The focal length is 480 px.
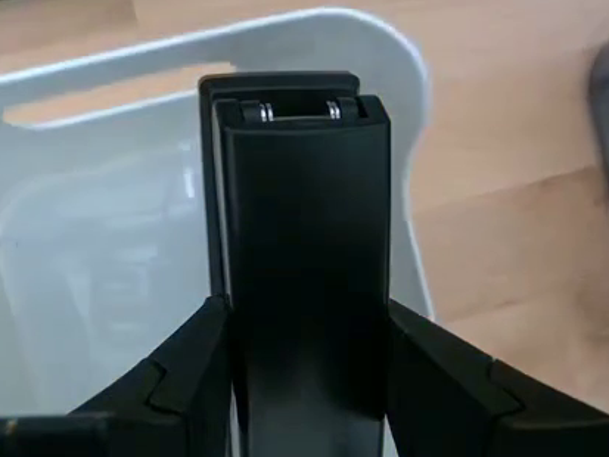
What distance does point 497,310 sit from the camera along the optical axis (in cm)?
20.3

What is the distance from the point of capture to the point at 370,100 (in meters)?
0.09

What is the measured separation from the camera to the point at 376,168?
8.3 cm

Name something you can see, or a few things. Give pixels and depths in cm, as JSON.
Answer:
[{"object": "black stapler", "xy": [300, 183], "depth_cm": 8.1}]

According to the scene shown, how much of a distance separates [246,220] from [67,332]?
0.12 meters

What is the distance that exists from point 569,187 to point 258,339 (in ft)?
0.58

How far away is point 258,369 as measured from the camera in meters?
0.09

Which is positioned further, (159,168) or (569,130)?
(569,130)

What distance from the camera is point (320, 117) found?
0.09m

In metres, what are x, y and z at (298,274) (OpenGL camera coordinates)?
(-0.001, -0.008, -0.084)

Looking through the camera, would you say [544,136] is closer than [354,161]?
No

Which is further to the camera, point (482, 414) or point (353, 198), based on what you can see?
point (353, 198)

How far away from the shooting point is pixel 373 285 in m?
0.09

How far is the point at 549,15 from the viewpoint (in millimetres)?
207

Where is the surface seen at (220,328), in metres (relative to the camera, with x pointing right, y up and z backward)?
(-0.015, -0.018, -0.084)

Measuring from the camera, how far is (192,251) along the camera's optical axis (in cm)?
17.3

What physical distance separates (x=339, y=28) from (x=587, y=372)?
0.611 ft

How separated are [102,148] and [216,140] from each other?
0.10 m
